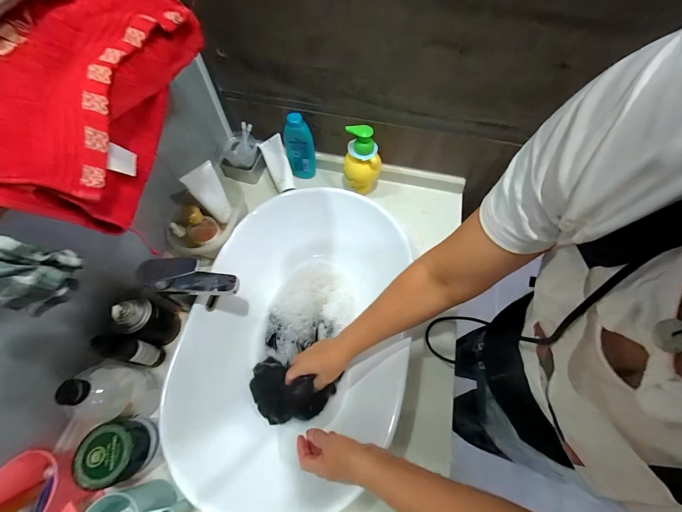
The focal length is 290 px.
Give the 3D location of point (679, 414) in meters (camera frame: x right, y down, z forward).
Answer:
(0.203, 0.095, 0.174)

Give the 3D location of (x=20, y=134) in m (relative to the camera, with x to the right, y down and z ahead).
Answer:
(-0.275, -0.104, 0.249)

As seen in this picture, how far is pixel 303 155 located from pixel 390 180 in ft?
0.723

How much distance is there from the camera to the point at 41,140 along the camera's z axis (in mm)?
252

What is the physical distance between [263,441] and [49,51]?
0.583 metres

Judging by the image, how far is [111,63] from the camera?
30.5 cm

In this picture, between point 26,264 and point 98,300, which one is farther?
point 98,300

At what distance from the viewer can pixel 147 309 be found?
1.574ft

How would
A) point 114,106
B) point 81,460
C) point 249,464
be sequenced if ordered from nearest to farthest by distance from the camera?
1. point 114,106
2. point 81,460
3. point 249,464

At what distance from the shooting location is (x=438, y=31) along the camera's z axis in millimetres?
445

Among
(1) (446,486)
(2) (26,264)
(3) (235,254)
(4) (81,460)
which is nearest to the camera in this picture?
(2) (26,264)

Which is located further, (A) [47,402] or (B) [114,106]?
(A) [47,402]

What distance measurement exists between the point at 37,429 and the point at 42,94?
1.446 ft

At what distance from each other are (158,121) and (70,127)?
10.5 cm

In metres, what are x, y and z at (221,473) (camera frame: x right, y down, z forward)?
(-0.179, 0.326, 0.434)

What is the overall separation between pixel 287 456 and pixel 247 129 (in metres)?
0.678

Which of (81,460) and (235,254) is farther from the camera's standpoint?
(235,254)

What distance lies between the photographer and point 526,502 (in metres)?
0.807

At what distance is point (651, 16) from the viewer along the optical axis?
0.378m

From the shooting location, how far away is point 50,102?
0.265 m

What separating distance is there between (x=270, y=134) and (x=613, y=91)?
64.8 cm

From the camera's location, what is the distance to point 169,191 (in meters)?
0.585

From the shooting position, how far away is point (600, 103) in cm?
19.7
